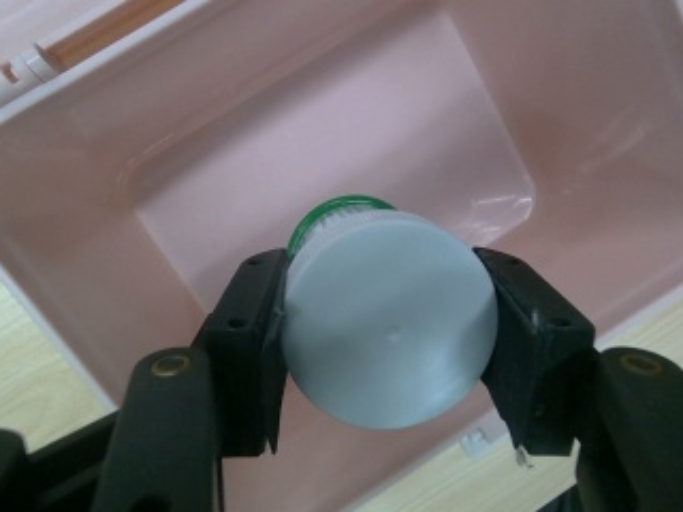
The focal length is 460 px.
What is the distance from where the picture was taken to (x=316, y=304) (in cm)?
8.6

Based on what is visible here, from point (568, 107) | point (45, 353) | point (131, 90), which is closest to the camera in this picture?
point (131, 90)

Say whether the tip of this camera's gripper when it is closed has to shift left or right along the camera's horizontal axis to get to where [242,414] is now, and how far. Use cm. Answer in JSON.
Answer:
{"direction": "left", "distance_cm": 2.4}

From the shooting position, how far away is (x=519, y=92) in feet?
0.814

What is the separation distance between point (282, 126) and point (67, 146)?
4.51 inches

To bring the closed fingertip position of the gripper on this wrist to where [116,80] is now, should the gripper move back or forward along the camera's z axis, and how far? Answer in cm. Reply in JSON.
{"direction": "forward", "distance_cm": 2.4}

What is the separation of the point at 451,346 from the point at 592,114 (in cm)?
17.3

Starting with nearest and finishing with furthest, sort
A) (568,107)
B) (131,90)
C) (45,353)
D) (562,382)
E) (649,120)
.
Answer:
1. (562,382)
2. (131,90)
3. (649,120)
4. (568,107)
5. (45,353)

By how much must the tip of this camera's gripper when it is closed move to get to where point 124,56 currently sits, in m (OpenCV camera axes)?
(-0.067, -0.062, 0.012)

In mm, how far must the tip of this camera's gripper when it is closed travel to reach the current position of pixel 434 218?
170

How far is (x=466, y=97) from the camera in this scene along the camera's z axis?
0.266m

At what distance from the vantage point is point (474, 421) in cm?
15.2

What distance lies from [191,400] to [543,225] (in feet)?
0.848

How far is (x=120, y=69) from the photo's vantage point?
5.17 inches

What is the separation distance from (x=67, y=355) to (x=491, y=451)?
272 millimetres

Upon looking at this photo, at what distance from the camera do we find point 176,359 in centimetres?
7.0

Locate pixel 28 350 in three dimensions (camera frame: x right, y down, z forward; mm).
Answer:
(-172, 52, 250)

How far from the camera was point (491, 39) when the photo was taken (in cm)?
24.5

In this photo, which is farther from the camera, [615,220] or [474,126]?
[474,126]

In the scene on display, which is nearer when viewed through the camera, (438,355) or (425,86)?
(438,355)

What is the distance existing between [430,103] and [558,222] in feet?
0.328

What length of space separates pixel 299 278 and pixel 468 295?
0.105 ft

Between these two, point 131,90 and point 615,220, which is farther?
point 615,220

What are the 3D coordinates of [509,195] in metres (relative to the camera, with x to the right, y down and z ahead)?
(0.101, -0.037, 0.280)

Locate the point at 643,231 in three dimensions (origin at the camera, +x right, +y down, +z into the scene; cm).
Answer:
(13.2, -1.1, 20.4)

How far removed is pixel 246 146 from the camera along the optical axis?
250 mm

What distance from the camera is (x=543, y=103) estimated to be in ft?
0.775
